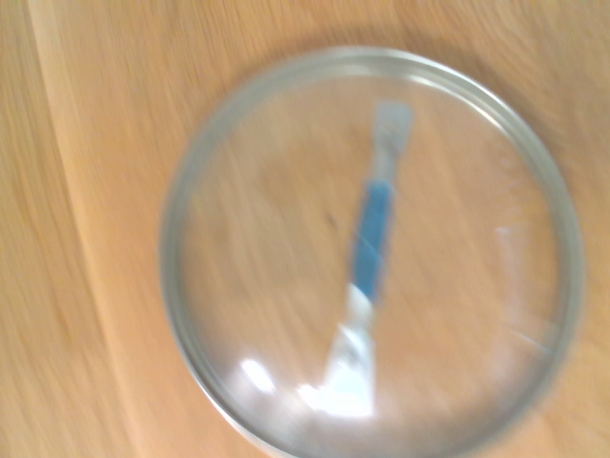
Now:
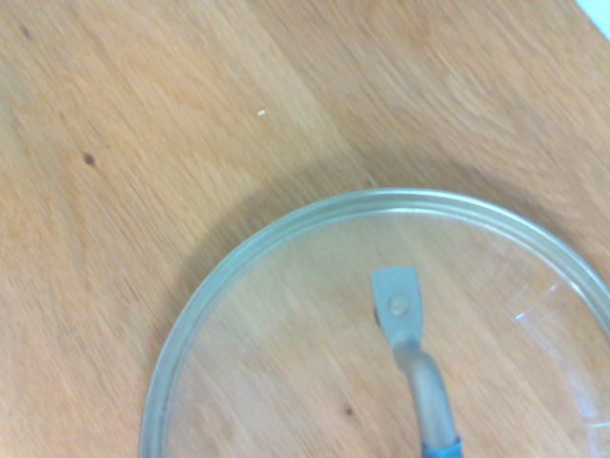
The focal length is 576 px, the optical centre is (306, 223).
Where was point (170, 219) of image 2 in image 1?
[241, 33]
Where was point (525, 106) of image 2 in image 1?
[551, 34]
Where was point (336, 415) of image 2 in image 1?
[317, 217]
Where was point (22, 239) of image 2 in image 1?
[129, 11]
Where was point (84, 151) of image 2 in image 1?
out of view
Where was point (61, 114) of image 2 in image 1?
out of view
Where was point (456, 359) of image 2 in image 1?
[422, 207]
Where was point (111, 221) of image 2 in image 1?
[198, 20]
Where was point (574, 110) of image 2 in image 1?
[589, 50]
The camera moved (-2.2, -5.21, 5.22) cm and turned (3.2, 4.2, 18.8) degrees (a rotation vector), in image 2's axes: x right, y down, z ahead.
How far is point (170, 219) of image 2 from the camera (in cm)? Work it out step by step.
Same point in image 1: (241, 33)
Lens distortion: small
With the camera's turn undone = (241, 33) rotated by (-3.2, -4.2, -18.8) degrees = (147, 103)
Parallax in y = 103 - 219 = -116 px
Pixels from centre = 103 - 223 = -120 px
Depth = (focal length · move down - pixels from centre · move ahead) / parallax = (576 · (-5.21) - (-120) · 5.22) / (-116) = (-3000.96 - (-626.4)) / (-116) = -2374.56 / (-116) = 20.5 cm
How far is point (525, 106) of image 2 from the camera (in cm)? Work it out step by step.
Same point in image 1: (551, 34)
Lens distortion: small
With the camera's turn undone = (551, 34) rotated by (-3.2, -4.2, -18.8) degrees = (434, 14)
Parallax in y = 14 - 106 = -92 px
Pixels from centre = 14 - 223 = -209 px
Depth = (focal length · move down - pixels from centre · move ahead) / parallax = (576 · (-5.21) - (-209) · 5.22) / (-92) = (-3000.96 - (-1090.98)) / (-92) = -1909.98 / (-92) = 20.8 cm
